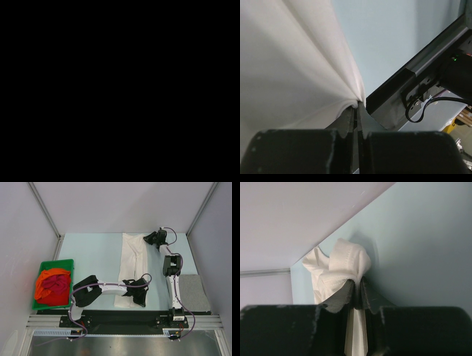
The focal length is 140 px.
Would point (271, 25) be farther from the viewpoint than point (291, 125)? Yes or no? no
Where along the depth axis is the white t-shirt seen at (294, 65), counting from the camera? about 100 millimetres
So how far away from us is point (365, 99) in this picture? about 151 millimetres
distance camera point (311, 134) about 34 millimetres
